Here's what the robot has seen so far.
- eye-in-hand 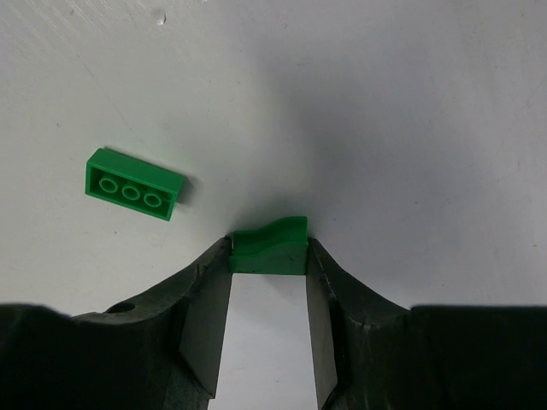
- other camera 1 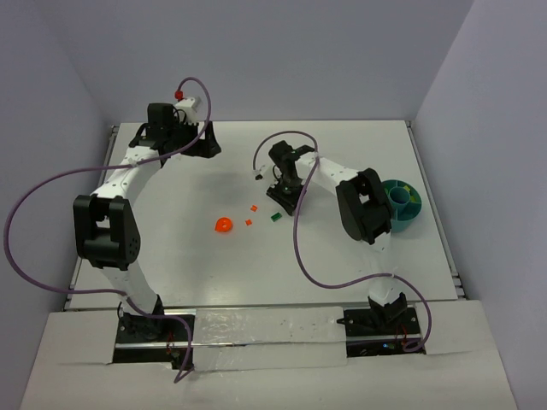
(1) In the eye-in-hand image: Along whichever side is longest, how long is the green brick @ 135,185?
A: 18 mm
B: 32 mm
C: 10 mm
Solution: B
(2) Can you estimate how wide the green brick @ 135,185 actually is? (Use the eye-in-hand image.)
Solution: 19 mm.
